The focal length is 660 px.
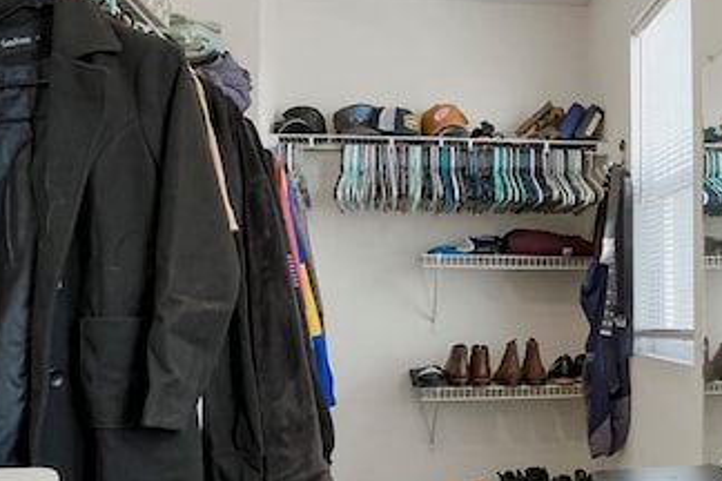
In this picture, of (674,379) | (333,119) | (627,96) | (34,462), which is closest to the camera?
(34,462)

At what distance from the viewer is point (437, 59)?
332cm

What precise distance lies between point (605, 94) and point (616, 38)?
26 cm

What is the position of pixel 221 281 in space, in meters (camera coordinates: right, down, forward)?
(-0.22, 0.07, 1.20)

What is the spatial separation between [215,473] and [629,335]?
1.87 meters

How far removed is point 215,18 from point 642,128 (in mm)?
1810

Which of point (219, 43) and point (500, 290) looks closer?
point (219, 43)

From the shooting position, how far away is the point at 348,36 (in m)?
3.34

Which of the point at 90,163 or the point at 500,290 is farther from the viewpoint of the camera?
the point at 500,290

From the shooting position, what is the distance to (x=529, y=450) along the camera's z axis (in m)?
3.08

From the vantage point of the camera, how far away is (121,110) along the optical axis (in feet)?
4.13

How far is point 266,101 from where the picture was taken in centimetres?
304

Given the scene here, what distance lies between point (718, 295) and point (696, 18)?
88cm

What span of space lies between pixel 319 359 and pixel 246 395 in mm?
765

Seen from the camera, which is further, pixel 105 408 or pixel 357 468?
pixel 357 468

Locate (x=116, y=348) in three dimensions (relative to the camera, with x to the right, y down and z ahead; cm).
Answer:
(-37, 18, 115)

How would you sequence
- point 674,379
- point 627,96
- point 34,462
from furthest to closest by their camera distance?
point 627,96 > point 674,379 > point 34,462

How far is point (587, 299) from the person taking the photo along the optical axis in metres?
2.70

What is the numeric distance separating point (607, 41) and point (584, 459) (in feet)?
6.56

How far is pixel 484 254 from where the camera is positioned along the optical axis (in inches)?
116

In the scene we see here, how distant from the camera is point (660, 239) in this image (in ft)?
7.61

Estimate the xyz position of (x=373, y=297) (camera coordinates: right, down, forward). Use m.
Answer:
(0.08, 0.27, 3.19)

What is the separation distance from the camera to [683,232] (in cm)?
211
